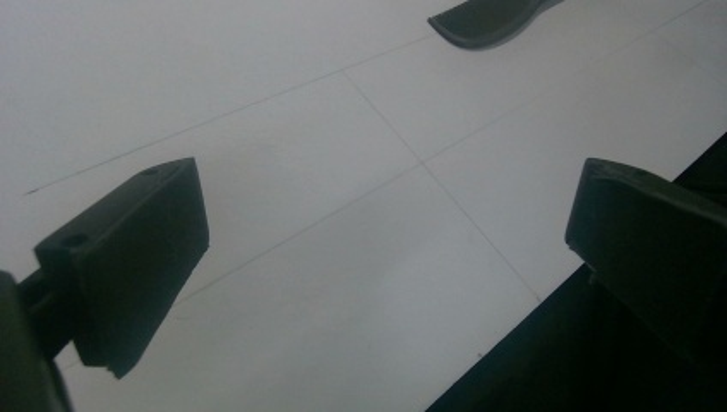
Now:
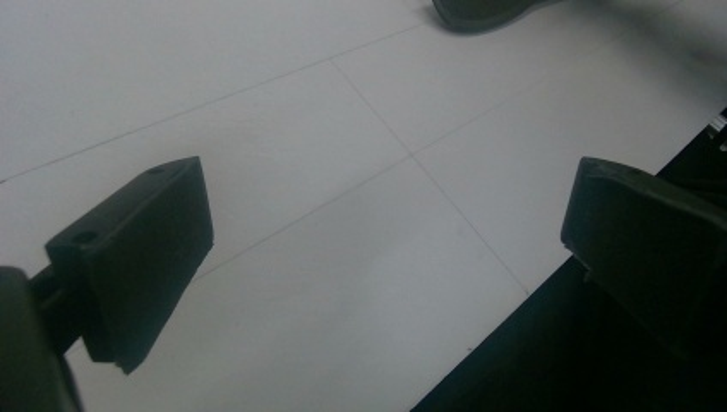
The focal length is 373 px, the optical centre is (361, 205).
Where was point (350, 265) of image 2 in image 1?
[361, 270]
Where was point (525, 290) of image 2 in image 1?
[537, 297]
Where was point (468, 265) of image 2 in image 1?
[479, 271]
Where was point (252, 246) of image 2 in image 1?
[266, 252]
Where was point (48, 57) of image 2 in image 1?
[78, 74]
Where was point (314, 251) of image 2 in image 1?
[326, 257]
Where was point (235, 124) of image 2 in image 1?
[250, 134]
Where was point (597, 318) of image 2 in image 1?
[612, 326]
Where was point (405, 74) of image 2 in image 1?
[415, 84]
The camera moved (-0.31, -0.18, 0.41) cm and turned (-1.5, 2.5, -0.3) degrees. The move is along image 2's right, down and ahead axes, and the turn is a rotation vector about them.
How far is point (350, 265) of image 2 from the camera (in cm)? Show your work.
Same point in image 1: (361, 270)
Lens distortion: small
With the camera's turn undone = (361, 270) rotated by (1.5, -2.5, 0.3) degrees = (344, 260)
Parallax in x = 344 - 350 = -6 px, too small to triangulate
Depth by eye ≈ 19.5 cm
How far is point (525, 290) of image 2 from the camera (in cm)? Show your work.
Same point in image 1: (537, 297)
Lens distortion: small
With the camera's turn undone = (537, 297) rotated by (1.5, -2.5, 0.3) degrees = (516, 286)
Parallax in x = 516 - 525 = -9 px, too small to triangulate
Depth by eye ≈ 21.0 cm
